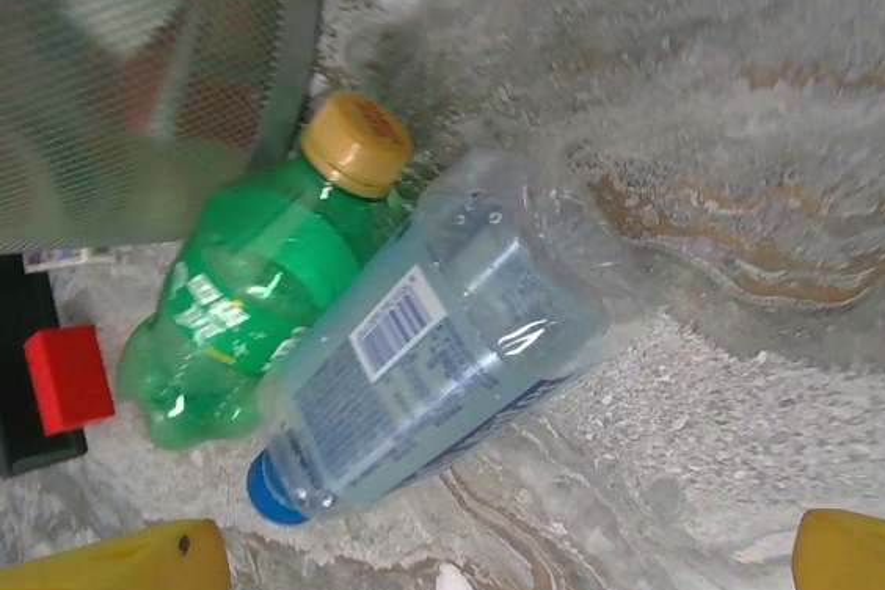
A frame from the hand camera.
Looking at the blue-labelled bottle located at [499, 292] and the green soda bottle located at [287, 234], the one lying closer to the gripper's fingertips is the blue-labelled bottle.
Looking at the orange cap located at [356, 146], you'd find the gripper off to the right in this shot.
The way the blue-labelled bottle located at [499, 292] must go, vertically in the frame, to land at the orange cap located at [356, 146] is up.
